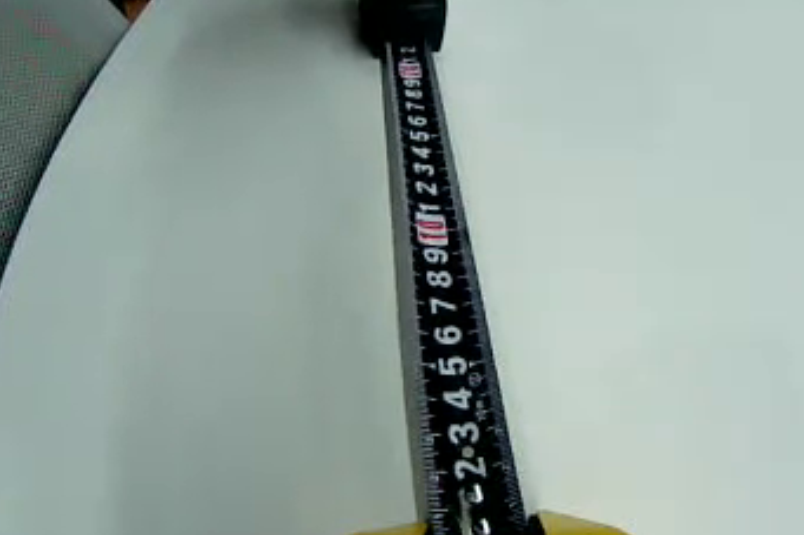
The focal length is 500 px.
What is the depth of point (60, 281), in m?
0.171
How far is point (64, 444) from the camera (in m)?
0.134
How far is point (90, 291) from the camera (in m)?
0.169
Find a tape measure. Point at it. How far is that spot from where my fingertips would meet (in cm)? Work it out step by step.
Where the fingertips would meet: pixel (482, 515), depth: about 12.5 cm
Tape measure: pixel (472, 486), depth: about 11.5 cm
Ahead = object depth - fingertip depth = 11.5 - 12.5 = -1.0 cm
Right of the fingertips: about -0.3 cm
Down from the fingertips: about -1.3 cm
Distance = sqrt(ahead^2 + right^2 + down^2) = sqrt((-1.0)^2 + (-0.3)^2 + (-1.3)^2) = 1.7 cm
